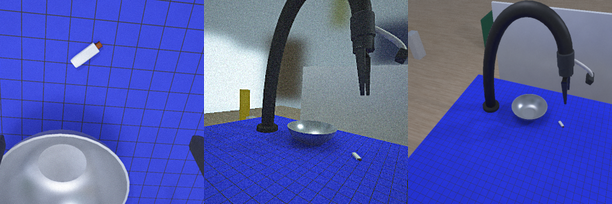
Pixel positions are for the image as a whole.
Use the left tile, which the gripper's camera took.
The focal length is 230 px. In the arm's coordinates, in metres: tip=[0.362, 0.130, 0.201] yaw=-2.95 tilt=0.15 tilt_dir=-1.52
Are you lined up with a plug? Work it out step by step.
Plug: pixel (86, 54)
Going straight down, the gripper lands at: (82, 51)
Error right in the image ≈ 0.005 m
Error up in the image ≈ -0.003 m
Image right, in the arm's axes = (cos(yaw), sin(yaw)) = (cos(-2.95), sin(-2.95)) = (-0.982, -0.190)
Image up, in the arm's axes = (-sin(yaw), cos(yaw)) = (0.190, -0.982)
Move = error right · image right + error up · image up = 0.005 · (-0.982, -0.190) + (-0.003) · (0.190, -0.982) = (-0.005, 0.002) m
New position = tip + move = (0.362, 0.130) + (-0.005, 0.002) = (0.357, 0.132) m
Distance to move = √((-0.005)² + 0.002²) = 0.005 m
Lined up (within 0.02 m)? 0.005 < 0.02, so yes
